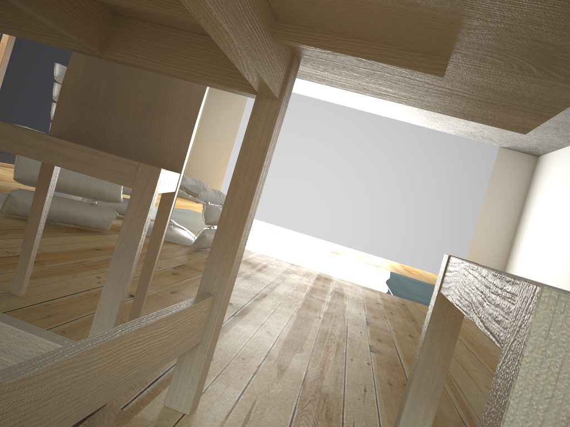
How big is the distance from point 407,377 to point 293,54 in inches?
46.7

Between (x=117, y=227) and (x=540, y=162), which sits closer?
(x=117, y=227)

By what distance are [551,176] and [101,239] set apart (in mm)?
7214

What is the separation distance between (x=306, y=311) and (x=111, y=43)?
1536 millimetres

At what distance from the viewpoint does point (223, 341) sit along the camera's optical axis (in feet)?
4.76

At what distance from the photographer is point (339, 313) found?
242 centimetres

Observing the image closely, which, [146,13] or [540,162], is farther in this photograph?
[540,162]

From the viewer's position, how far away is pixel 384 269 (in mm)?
6112

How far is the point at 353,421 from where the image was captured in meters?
1.15

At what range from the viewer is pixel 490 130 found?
7.73 meters

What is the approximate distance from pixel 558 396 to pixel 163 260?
2.28 metres

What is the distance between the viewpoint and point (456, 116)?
3.40ft

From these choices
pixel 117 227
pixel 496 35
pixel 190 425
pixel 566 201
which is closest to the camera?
pixel 496 35

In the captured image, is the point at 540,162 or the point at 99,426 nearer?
the point at 99,426

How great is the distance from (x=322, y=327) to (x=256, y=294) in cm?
40

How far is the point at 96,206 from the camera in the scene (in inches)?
104

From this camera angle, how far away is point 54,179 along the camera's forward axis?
1.31 metres

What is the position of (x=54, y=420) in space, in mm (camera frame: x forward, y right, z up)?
(499, -233, -224)

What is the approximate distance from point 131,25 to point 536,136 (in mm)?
7476

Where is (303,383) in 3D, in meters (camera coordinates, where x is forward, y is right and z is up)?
(1.30, 0.05, -0.49)

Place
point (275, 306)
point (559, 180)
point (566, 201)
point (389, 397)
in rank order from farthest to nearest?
point (559, 180) → point (566, 201) → point (275, 306) → point (389, 397)

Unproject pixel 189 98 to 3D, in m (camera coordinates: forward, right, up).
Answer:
(1.28, -0.25, 0.26)

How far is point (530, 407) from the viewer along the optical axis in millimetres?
286
